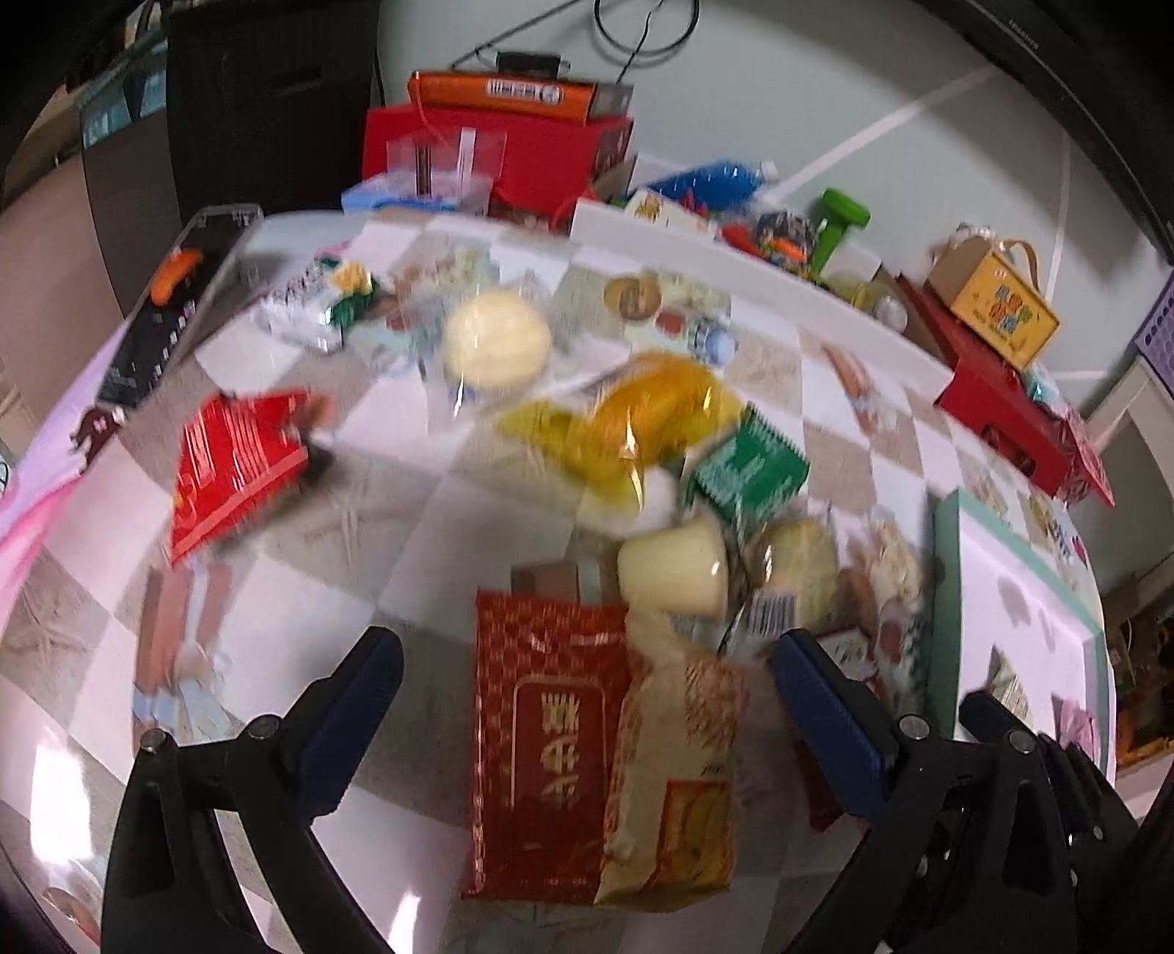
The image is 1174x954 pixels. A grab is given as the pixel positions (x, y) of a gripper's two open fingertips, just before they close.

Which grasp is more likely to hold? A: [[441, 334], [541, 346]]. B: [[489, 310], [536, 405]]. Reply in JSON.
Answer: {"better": "B", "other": "too_narrow"}

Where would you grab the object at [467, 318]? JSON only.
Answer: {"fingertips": [[409, 347], [570, 353]]}

